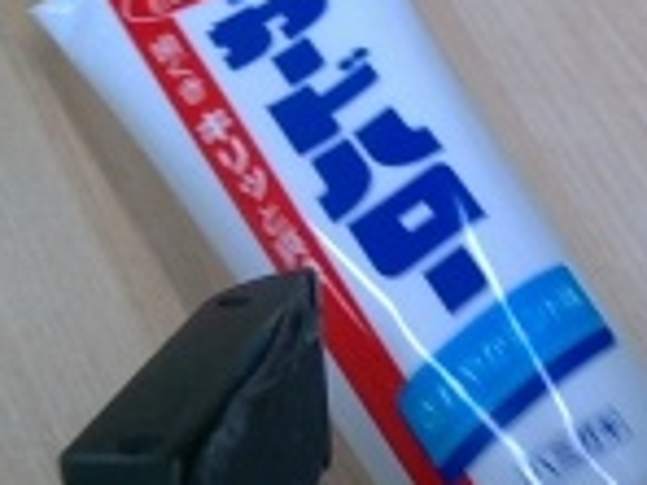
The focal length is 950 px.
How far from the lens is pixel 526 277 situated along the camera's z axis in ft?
0.412

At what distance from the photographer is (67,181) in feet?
0.580

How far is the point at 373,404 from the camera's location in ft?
0.414

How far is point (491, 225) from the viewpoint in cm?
13.0

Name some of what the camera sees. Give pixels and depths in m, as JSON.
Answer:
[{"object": "tube", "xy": [395, 308], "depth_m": 0.127}]

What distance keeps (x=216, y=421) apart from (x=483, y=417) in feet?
0.172

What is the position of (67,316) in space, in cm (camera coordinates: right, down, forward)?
(-4.0, 1.2, 16.7)

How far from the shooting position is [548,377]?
117 millimetres

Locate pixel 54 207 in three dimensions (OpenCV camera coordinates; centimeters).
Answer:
(-4.3, -0.6, 17.5)

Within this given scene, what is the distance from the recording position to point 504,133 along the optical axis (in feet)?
0.573

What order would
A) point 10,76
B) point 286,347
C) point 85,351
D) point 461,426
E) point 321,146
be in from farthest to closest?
point 10,76
point 85,351
point 321,146
point 461,426
point 286,347

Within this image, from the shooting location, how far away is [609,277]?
0.162 meters

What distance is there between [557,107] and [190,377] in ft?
0.385

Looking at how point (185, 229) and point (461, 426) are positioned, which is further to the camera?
point (185, 229)

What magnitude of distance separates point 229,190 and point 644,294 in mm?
73

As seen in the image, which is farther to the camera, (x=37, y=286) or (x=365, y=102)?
(x=37, y=286)

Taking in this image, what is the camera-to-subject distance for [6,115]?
183mm

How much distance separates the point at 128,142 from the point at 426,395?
8.2 centimetres
